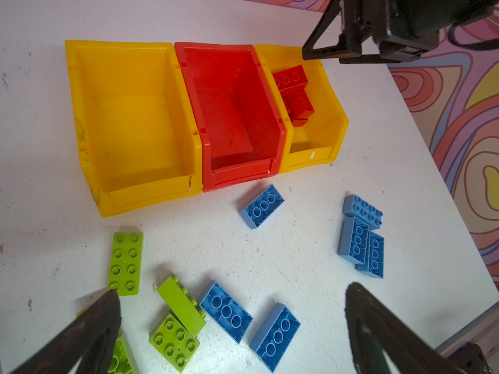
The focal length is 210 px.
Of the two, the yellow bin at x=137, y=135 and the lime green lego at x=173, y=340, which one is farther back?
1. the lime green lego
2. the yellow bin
2. the yellow bin
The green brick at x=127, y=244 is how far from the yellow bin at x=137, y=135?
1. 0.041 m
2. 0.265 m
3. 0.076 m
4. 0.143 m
4. 0.143 m
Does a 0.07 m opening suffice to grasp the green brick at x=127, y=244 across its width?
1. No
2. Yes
2. Yes
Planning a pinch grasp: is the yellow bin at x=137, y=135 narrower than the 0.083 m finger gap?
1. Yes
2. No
2. No
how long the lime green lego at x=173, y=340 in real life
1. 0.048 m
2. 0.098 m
1. 0.048 m
